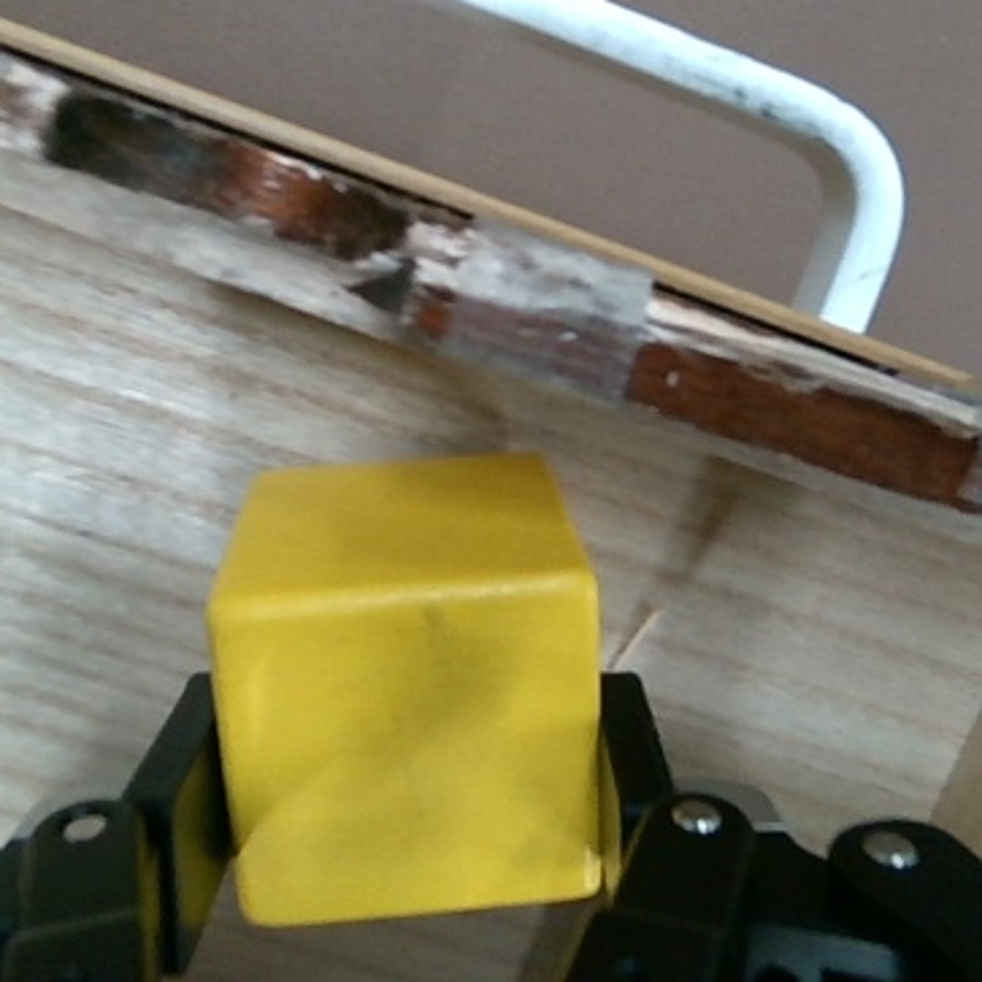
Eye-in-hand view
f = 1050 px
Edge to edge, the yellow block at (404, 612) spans 4.7 cm.
